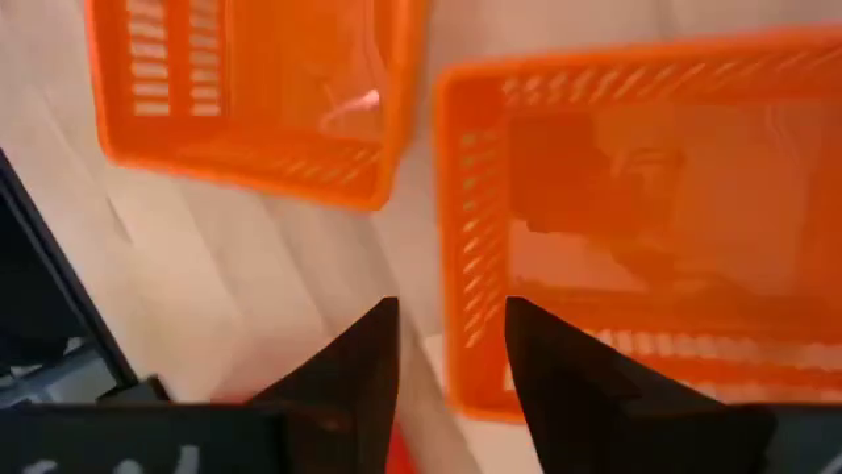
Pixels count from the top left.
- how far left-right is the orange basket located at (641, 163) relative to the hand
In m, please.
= 0.070 to the right
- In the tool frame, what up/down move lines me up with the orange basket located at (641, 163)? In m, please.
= 0.027 up
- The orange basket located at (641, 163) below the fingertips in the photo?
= no
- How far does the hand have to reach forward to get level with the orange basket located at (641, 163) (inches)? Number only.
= 2.3
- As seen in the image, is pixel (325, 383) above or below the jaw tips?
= below
